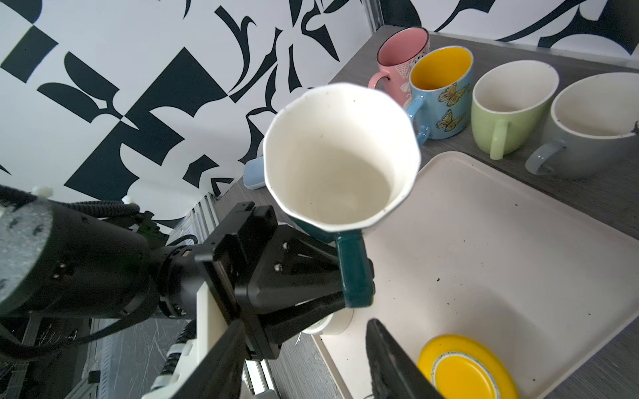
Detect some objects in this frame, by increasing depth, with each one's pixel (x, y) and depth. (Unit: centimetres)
1. yellow bowl: [459, 367], 20.9 cm
2. beige tray: [475, 251], 32.0 cm
3. light green mug: [509, 100], 32.8 cm
4. blue butterfly mug: [441, 83], 39.2 cm
5. pink mug: [396, 58], 44.3 cm

